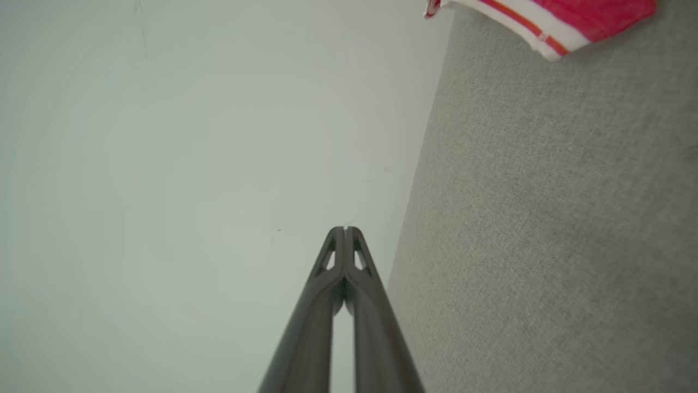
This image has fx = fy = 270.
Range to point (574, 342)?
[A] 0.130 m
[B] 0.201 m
A
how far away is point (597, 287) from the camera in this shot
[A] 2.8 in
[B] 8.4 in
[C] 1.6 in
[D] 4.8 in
D
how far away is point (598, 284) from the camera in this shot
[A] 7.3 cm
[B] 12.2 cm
B
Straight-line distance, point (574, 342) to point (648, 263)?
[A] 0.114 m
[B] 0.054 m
B
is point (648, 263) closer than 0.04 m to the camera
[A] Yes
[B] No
B
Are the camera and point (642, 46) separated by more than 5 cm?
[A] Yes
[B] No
A
